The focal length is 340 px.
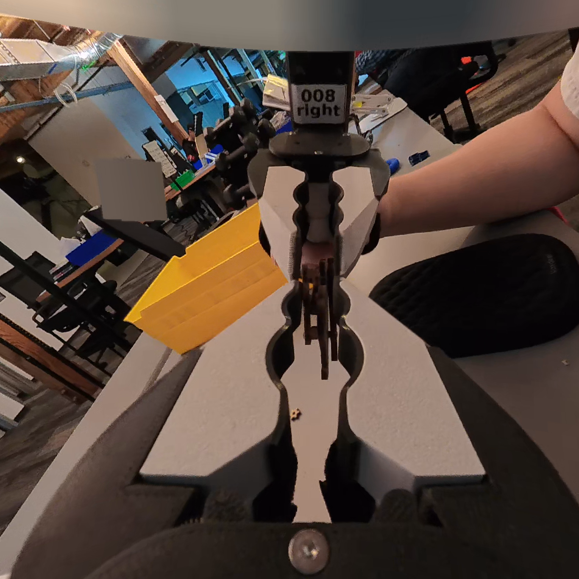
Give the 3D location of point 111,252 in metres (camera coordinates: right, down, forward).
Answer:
(-1.160, -0.230, 2.417)

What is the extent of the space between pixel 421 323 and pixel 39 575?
276 mm

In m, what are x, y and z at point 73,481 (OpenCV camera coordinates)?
(-0.040, 0.036, 0.065)

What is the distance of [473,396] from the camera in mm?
75

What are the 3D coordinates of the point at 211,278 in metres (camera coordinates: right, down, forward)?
(-0.102, -0.013, 0.482)

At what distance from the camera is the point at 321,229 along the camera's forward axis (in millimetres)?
253

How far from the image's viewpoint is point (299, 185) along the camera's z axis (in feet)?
0.699

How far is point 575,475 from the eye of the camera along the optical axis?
0.521 ft

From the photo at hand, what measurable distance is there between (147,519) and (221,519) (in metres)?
0.013

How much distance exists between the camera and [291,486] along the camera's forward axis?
0.256 m

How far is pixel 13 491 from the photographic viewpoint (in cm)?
239.1

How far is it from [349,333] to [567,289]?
0.220m

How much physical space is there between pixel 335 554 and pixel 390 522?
0.011 meters

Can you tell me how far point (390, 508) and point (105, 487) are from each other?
5.2cm

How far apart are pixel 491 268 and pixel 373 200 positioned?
157 mm

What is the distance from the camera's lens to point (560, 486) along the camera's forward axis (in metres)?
0.055

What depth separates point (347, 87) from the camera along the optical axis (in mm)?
244

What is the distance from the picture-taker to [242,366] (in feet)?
0.294
